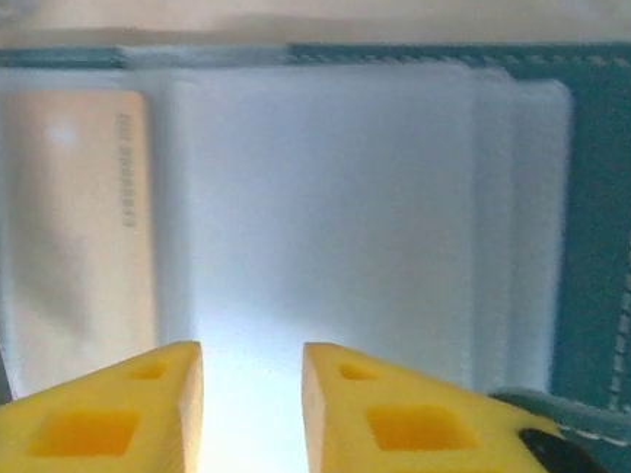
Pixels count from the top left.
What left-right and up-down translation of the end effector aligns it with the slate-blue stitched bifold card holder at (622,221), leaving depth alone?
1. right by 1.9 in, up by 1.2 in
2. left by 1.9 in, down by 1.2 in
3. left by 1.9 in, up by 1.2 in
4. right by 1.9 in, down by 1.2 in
1. right by 1.9 in, up by 1.2 in
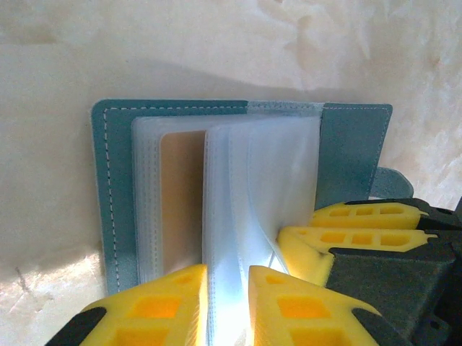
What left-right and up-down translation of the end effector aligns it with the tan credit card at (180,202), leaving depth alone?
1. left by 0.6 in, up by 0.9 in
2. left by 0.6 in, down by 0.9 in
1. left by 0.6 in, up by 0.9 in
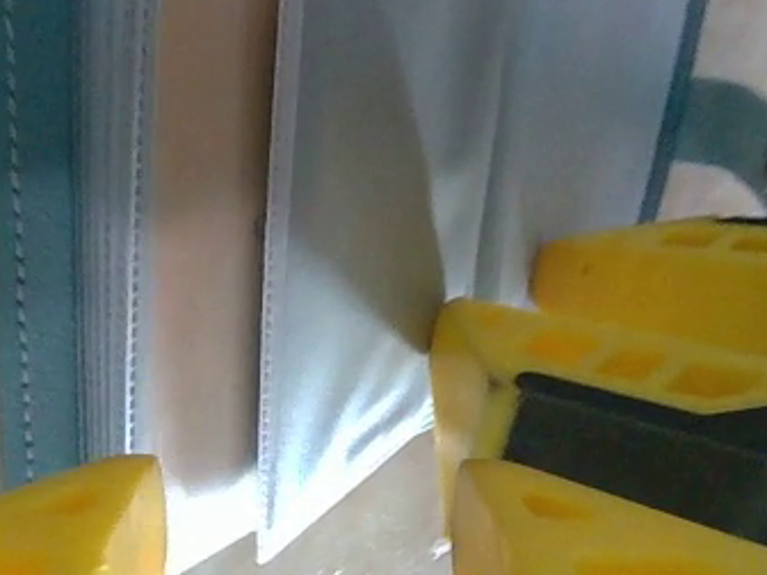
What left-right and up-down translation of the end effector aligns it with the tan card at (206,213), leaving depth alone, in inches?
Left by 0.6 in, up by 0.5 in.
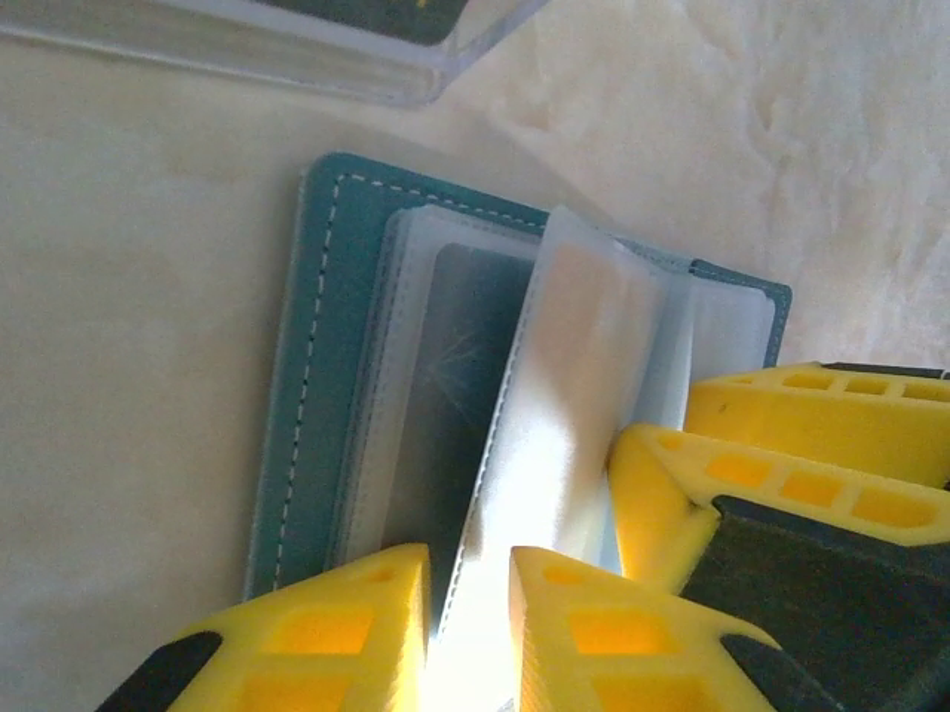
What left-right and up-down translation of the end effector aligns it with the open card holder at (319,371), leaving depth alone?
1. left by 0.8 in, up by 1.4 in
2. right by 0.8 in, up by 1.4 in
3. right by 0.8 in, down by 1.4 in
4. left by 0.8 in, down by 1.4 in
1. left by 0.8 in, up by 1.4 in
